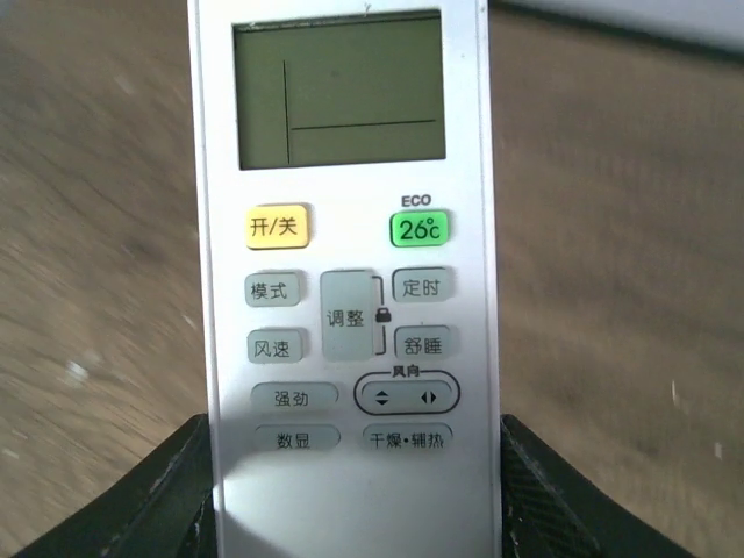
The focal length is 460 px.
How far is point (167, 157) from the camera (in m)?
0.354
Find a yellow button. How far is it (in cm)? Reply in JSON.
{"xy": [277, 228], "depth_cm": 8.5}
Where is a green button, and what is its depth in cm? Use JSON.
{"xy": [419, 228], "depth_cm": 8.4}
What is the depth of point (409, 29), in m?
0.083
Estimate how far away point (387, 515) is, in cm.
8.4
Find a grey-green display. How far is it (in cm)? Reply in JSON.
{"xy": [341, 91], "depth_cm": 8.4}
